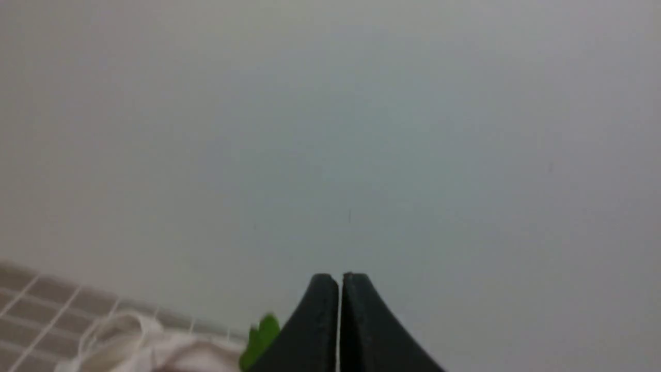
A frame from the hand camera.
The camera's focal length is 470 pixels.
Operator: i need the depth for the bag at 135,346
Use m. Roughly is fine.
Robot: 0.39 meters
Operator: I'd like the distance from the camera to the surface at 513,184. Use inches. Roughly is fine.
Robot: 20 inches
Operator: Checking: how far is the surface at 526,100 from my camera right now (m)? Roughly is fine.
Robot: 0.46 meters
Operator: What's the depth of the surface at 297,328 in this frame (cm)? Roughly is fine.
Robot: 9 centimeters
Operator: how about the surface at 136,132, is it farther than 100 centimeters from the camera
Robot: No
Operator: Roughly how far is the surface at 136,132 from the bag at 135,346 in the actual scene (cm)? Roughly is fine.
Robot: 21 centimeters
